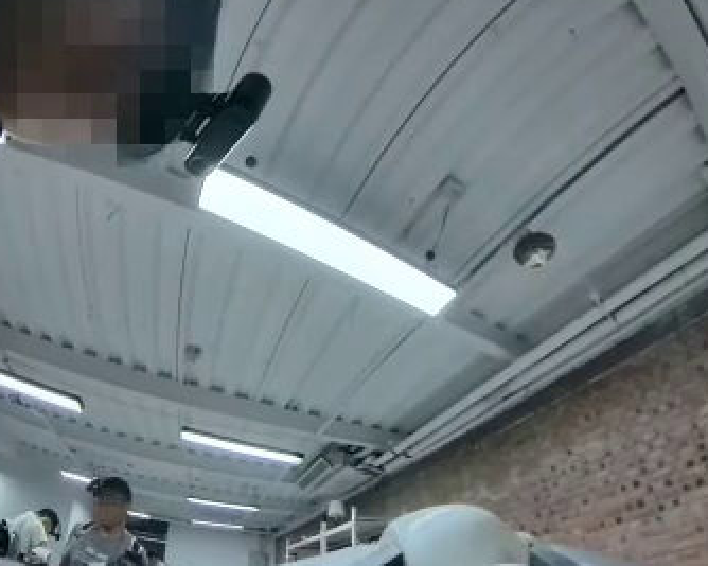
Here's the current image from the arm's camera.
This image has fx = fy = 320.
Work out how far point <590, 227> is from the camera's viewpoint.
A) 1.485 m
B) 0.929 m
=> A
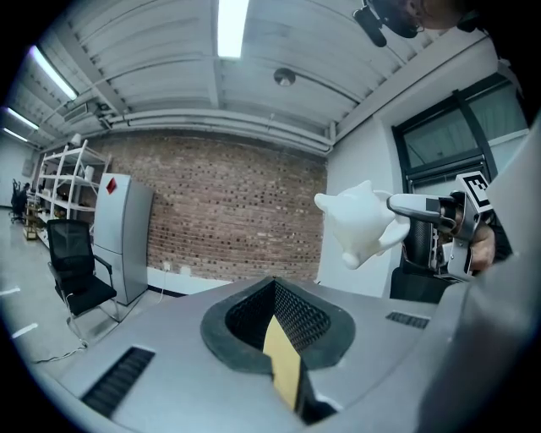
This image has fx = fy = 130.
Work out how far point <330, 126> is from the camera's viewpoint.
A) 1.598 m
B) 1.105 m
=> A
